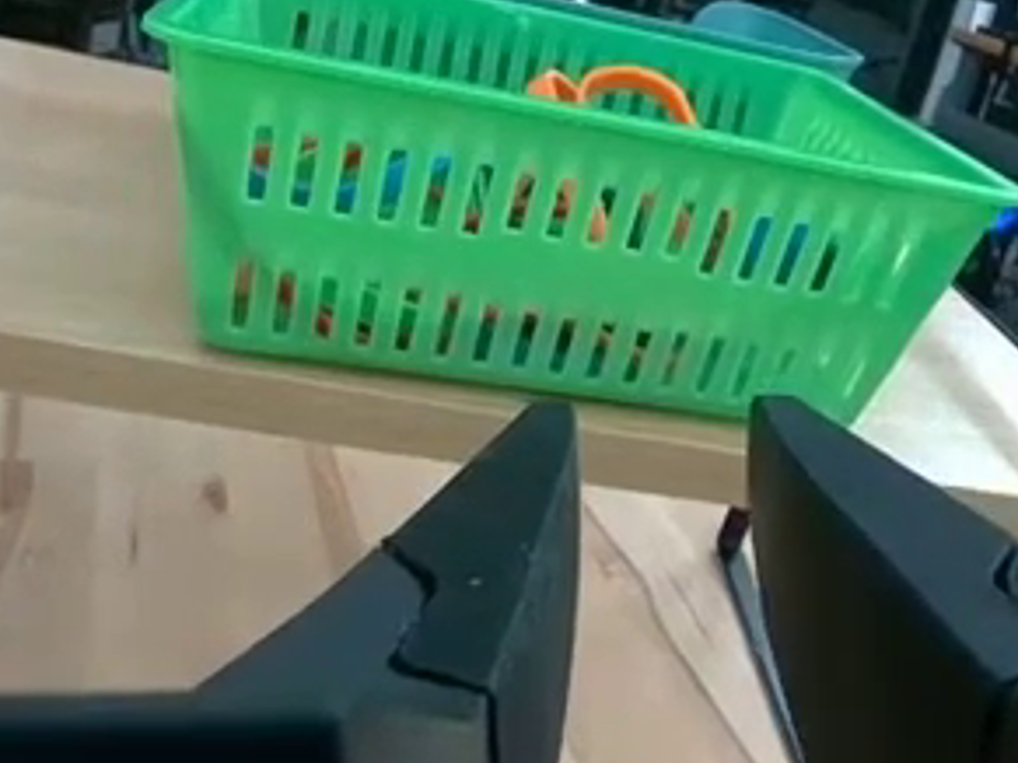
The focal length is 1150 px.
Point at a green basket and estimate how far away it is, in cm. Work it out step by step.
Position in the image: (456, 229)
Opposite edges: (181, 138), (957, 268)
Span in the image = √((957 - 181)² + (268 - 138)²) = 787 px
Physical span ≈ 13.6 cm
Depth = focal length · physical span / span in the image = 1150 · 13.6 / 787 = 19.9 cm
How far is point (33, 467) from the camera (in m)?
0.398
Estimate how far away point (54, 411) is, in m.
0.432
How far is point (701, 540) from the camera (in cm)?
46.2
